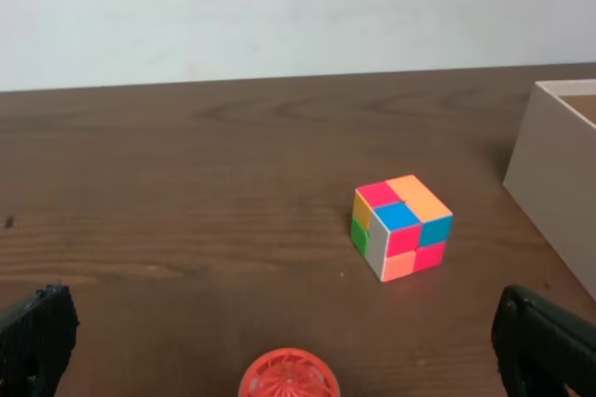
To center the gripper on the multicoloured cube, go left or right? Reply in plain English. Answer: For alignment with the multicoloured cube, the direction of travel is right.
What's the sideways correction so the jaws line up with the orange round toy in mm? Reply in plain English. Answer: I need to move sideways to line up with the orange round toy, and the move is 6 mm right.
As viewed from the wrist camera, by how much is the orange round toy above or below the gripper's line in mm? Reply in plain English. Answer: On the wrist cam picture, the orange round toy is away from where the fingers aim, vertically, by 132 mm down.
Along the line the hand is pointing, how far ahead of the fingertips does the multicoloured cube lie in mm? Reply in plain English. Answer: Measured along the approach axis, the fingertips are short of the multicoloured cube by 172 mm.
